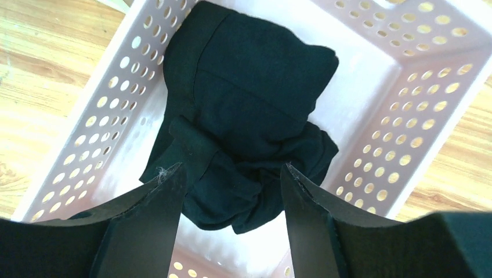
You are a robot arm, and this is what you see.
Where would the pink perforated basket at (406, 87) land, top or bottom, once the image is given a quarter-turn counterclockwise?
top
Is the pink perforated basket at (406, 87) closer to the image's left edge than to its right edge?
no
